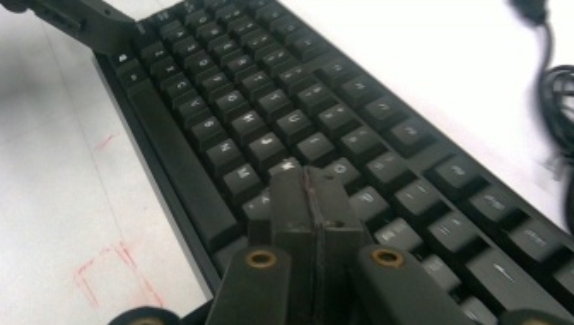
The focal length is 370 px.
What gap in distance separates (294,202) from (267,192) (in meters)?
0.076

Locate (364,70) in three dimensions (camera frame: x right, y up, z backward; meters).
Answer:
(0.042, 0.050, -0.209)

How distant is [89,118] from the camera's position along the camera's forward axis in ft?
0.753

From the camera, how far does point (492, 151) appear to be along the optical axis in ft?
0.646

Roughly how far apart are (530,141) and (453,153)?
0.195 feet

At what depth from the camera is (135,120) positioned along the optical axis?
207 mm

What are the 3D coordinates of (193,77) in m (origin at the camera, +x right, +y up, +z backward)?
(-0.055, 0.050, -0.218)

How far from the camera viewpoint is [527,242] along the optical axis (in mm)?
141

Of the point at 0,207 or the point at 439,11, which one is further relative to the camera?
the point at 439,11

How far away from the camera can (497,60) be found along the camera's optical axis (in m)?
0.238

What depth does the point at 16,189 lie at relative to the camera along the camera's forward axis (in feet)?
0.656

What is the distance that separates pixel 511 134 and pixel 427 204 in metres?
0.085

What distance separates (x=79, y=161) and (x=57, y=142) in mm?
25

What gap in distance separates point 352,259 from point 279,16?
0.204 meters

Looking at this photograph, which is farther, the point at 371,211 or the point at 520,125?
the point at 520,125

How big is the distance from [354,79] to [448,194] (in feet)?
0.257

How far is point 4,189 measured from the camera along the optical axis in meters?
0.201

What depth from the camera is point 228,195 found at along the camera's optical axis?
170 millimetres

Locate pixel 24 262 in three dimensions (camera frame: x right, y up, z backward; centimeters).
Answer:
(-12.9, -4.9, -17.3)

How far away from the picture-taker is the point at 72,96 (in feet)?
0.799

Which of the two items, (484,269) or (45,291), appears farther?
(45,291)

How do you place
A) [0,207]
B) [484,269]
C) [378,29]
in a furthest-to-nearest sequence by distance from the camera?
[378,29]
[0,207]
[484,269]

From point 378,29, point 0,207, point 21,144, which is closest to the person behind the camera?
point 0,207
